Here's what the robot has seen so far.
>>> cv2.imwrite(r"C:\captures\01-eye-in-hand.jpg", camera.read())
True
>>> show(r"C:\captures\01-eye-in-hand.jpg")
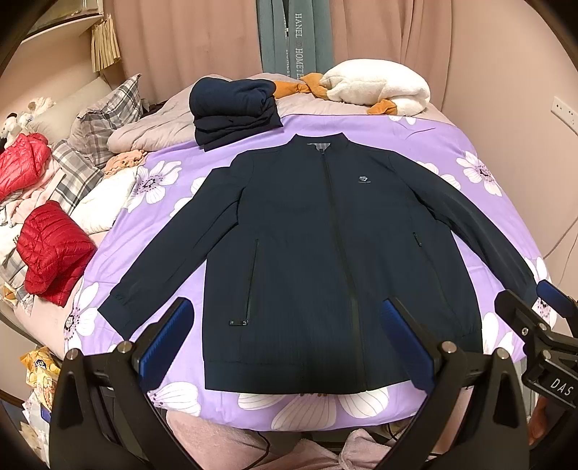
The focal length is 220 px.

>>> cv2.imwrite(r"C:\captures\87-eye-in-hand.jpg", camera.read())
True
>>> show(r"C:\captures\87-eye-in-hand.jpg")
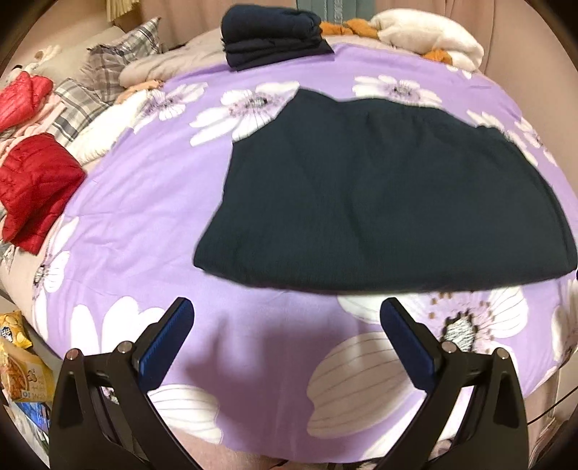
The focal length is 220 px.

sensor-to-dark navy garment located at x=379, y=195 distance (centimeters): 18.9
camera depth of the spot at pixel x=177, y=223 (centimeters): 21.8
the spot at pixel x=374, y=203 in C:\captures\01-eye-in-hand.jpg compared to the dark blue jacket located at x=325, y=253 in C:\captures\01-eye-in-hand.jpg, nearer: dark blue jacket located at x=325, y=253 in C:\captures\01-eye-in-hand.jpg
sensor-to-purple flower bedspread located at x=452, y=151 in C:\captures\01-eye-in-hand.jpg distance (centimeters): 63.4
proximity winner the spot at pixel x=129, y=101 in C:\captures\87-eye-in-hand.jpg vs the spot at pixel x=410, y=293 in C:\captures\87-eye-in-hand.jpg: spot at pixel x=410, y=293 in C:\captures\87-eye-in-hand.jpg
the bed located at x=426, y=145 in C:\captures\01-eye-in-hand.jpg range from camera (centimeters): 65.9
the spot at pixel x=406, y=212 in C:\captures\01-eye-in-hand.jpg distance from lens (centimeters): 44.7
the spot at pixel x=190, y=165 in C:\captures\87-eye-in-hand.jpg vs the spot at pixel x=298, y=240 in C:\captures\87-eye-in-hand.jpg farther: spot at pixel x=190, y=165 in C:\captures\87-eye-in-hand.jpg
